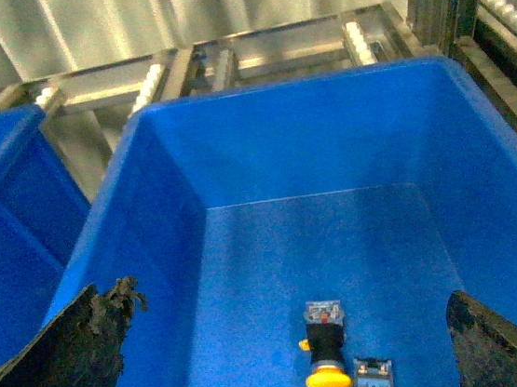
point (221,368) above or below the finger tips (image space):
below
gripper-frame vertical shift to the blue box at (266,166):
12 centimetres down
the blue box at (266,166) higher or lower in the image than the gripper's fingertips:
higher
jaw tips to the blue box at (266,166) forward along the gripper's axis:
37 centimetres
